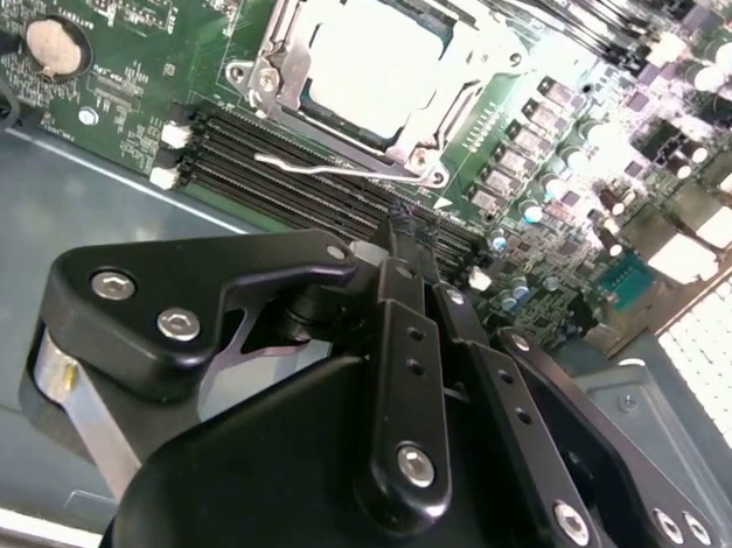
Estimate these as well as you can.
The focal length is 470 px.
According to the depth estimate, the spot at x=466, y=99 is 18.1 cm from the camera.
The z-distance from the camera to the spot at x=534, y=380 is 10.6 cm.
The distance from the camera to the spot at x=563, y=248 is 22.4 cm.
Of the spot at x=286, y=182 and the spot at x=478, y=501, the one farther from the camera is the spot at x=286, y=182.
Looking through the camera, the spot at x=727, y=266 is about 18.7 cm away.
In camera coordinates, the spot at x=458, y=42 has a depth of 16.9 cm.
